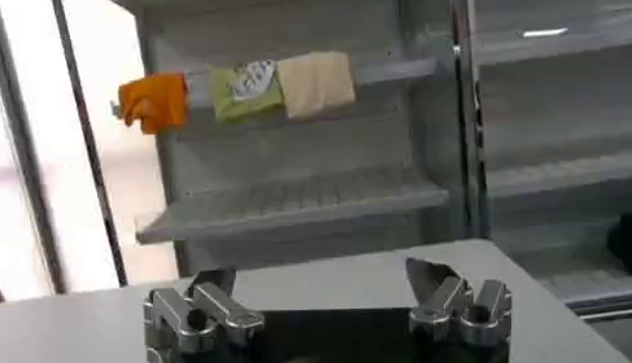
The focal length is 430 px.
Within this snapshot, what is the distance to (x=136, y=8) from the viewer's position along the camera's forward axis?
140.7 centimetres

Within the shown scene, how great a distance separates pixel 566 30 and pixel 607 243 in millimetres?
736

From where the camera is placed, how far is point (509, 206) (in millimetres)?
1546

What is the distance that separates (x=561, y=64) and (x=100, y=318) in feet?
5.168

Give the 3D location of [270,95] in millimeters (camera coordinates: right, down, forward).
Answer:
(-122, -231, 1153)

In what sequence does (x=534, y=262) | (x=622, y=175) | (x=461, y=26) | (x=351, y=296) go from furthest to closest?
(x=534, y=262)
(x=622, y=175)
(x=461, y=26)
(x=351, y=296)

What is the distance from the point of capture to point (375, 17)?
150.3 centimetres

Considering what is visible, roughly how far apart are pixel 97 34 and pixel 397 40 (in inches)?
46.71

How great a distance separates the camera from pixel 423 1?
1235 mm

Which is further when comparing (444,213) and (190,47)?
(190,47)

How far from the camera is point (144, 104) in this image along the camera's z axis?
115.5 cm

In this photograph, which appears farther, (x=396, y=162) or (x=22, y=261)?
(x=22, y=261)

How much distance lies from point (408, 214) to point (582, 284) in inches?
22.62

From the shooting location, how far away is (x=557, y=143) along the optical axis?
1.539m

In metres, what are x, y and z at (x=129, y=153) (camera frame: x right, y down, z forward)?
(-0.785, -0.117, 1.797)

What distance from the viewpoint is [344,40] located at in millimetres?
1520

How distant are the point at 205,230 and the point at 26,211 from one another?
119.4 centimetres

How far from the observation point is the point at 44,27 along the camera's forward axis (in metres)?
1.735

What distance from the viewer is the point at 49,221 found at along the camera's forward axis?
6.199 ft

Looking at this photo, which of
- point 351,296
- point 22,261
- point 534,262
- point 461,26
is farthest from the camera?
point 22,261

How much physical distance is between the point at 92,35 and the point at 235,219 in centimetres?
108.0

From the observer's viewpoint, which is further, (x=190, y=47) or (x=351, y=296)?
(x=190, y=47)

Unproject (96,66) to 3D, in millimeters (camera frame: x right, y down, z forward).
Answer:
(-895, -468, 1738)
